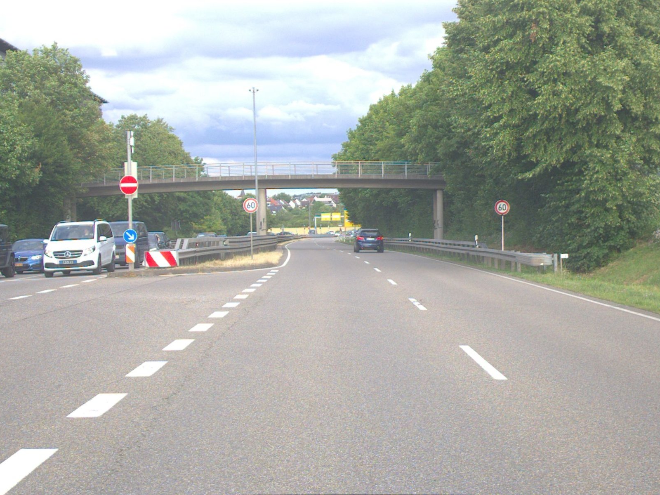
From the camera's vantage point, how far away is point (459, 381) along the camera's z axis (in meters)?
13.9

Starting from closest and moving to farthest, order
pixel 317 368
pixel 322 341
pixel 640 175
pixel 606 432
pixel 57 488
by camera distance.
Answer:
1. pixel 57 488
2. pixel 606 432
3. pixel 317 368
4. pixel 322 341
5. pixel 640 175

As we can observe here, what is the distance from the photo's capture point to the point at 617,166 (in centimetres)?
4703

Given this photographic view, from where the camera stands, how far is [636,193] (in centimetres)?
4758

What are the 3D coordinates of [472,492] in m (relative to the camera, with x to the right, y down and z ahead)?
(0.82, 1.41, 8.15)

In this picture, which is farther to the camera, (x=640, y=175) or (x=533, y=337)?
(x=640, y=175)

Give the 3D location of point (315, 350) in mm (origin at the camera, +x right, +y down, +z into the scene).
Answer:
(-174, 1245, 17277)

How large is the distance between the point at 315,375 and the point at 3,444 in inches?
201

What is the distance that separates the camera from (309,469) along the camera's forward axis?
8.76 m

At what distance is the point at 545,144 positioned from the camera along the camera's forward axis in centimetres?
4879

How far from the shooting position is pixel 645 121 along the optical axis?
4852 centimetres

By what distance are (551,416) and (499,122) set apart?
38.5 metres

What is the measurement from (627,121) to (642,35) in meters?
3.73

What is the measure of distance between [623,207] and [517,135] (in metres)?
4.35

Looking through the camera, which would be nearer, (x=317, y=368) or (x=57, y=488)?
(x=57, y=488)

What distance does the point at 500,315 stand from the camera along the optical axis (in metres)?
24.3

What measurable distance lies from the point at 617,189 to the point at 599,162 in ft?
5.14

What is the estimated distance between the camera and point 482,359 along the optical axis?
1631cm

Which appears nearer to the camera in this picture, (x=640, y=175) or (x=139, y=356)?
(x=139, y=356)

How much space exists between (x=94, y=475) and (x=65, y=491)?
1.84ft

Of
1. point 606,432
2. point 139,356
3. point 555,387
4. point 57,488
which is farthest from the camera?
point 139,356

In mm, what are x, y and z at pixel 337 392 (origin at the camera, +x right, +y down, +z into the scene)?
(66, 1318, 12894)

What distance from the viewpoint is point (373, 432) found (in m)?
10.5
